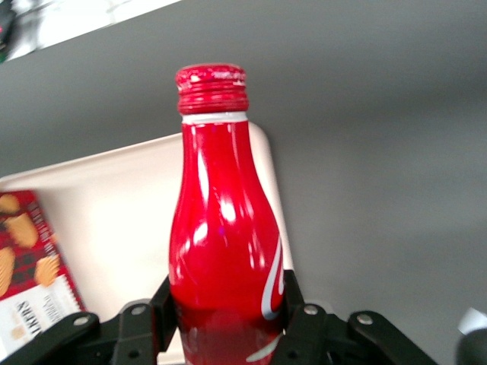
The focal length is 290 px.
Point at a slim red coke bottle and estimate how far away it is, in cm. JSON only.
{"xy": [225, 251], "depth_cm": 10.3}
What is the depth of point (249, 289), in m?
0.106
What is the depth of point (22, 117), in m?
0.378
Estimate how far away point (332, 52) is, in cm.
32.1
